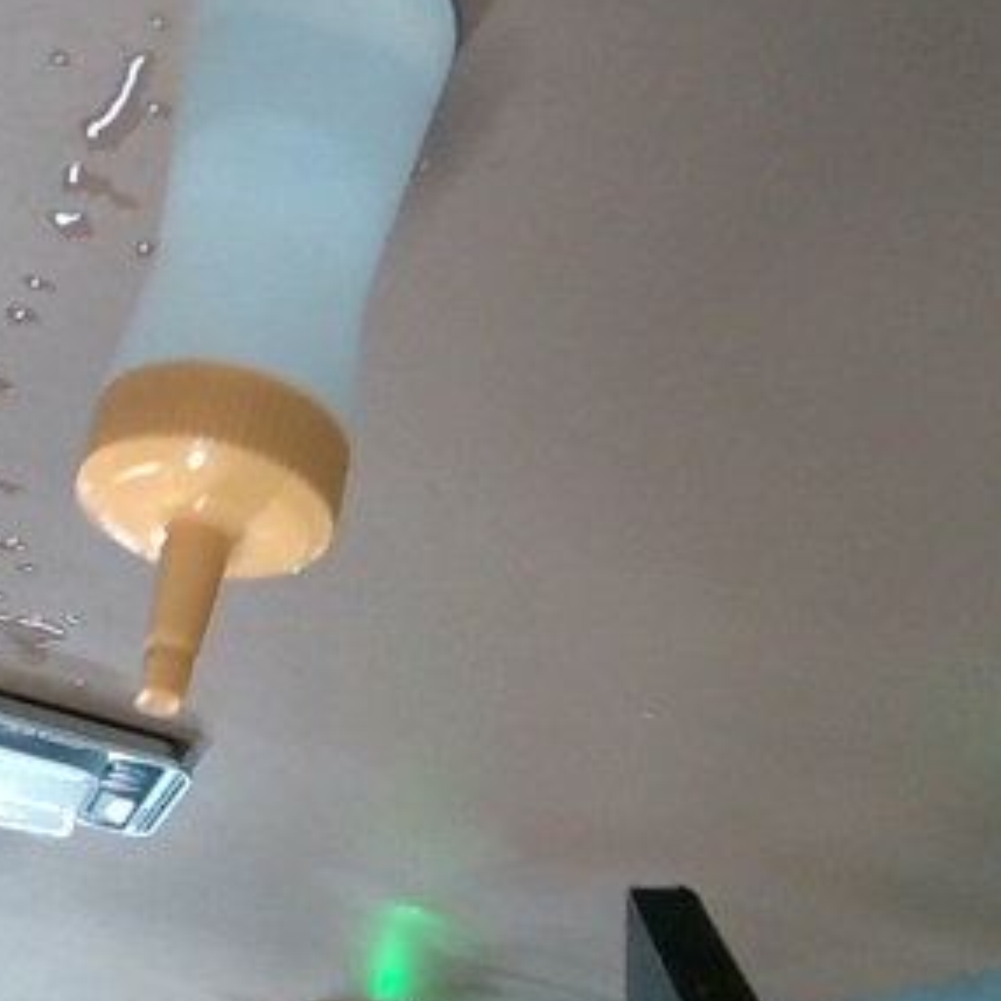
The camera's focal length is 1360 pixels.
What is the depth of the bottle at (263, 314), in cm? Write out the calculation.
Physical size: about 4.5 cm
Edges: (150, 286), (357, 338)
Size in the image = sqrt((357 - 150)^2 + (338 - 286)^2) = 213 px
Distance from the camera = focal length * physical size / size in the image = 1360 * 4.5 / 213 = 28.7 cm
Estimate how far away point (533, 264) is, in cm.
42.8
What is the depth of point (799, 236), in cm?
39.9
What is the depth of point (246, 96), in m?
0.309
